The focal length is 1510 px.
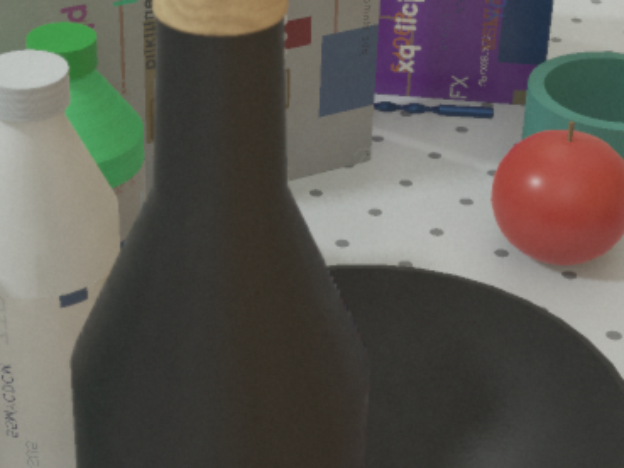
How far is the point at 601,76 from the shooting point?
860 millimetres

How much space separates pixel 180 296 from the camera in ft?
1.144

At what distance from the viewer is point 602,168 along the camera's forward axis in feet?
2.398

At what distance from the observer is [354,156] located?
32.96 inches

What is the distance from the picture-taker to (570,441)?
0.593 metres

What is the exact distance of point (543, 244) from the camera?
0.737 metres

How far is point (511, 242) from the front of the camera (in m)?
0.755

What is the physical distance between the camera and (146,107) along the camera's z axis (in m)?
0.754

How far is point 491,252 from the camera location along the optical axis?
772 mm

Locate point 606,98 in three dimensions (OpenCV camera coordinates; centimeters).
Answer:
(16.5, -7.7, 86.8)
